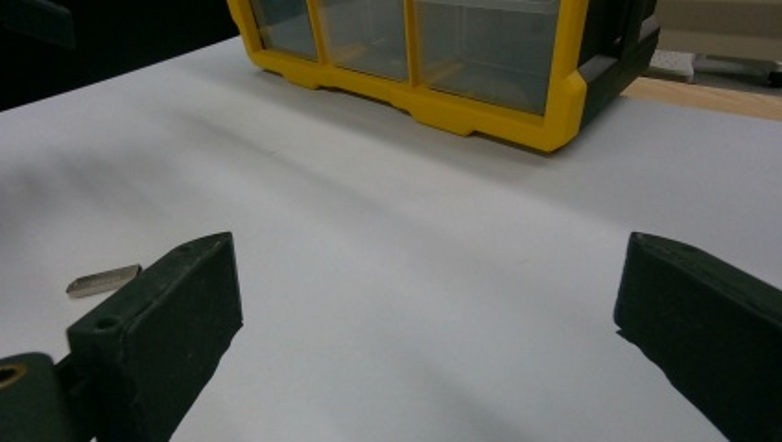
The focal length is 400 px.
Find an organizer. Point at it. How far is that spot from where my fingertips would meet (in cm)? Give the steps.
Where the fingertips would meet: at (422, 244), depth ≈ 11.2 cm
Organizer: at (506, 69), depth ≈ 26.5 cm
Forward = object depth - fingertip depth = 26.5 - 11.2 = 15.3 cm
Right of the fingertips ≈ 6.8 cm
Down from the fingertips ≈ -10.7 cm
Distance = √(forward² + right² + down²) = √(15.3² + 6.8² + (-10.7)²) = 19.9 cm
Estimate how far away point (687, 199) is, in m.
0.221
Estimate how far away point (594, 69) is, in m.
0.250
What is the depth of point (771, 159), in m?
0.240
